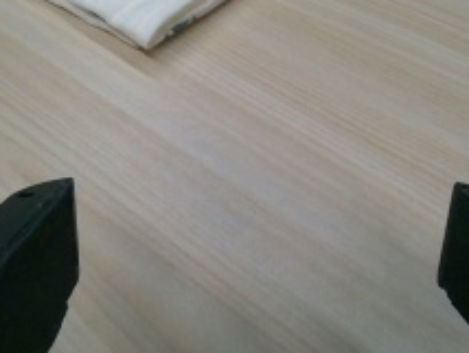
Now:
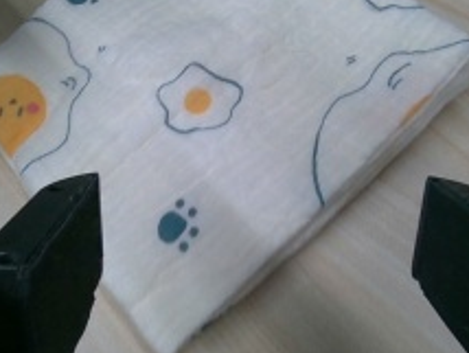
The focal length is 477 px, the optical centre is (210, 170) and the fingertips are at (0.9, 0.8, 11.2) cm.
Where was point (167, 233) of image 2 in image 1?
out of view
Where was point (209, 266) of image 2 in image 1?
out of view
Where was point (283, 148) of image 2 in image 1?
out of view
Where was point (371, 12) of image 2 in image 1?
out of view
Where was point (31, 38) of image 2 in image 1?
out of view
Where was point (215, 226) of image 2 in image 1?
out of view
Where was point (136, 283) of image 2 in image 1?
out of view
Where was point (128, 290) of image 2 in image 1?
[108, 5]
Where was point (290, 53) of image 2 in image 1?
out of view
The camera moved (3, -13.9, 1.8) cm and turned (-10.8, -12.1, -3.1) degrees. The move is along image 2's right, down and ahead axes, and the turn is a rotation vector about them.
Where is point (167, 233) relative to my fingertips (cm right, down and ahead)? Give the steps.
Same point in image 1: out of view, so can't triangulate
Depth by eye ~ 16.0 cm
Right of the camera = (x - centre x) * depth / focal length = (167 - 210) * 16.0 / 477 = -1.4 cm
Down from the camera = (y - centre y) * depth / focal length = (233 - 170) * 16.0 / 477 = 2.1 cm
From the fingertips = (right, down, depth) - fingertips = (-1.4, 2.1, 16.0) - (0.9, 0.8, 11.2) = (-2.3, 1.3, 4.8) cm
Would closing now pinch that exact spot? no
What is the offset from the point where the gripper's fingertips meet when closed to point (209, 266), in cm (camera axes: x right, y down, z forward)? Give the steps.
Same point in image 1: out of view, so can't triangulate
Depth by eye ~ 15.3 cm
Right of the camera = (x - centre x) * depth / focal length = (209 - 210) * 15.3 / 477 = 0.0 cm
Down from the camera = (y - centre y) * depth / focal length = (266 - 170) * 15.3 / 477 = 3.1 cm
From the fingertips = (right, down, depth) - fingertips = (0.0, 3.1, 15.3) - (0.9, 0.8, 11.2) = (-0.9, 2.3, 4.1) cm
Would closing now pinch that exact spot? no
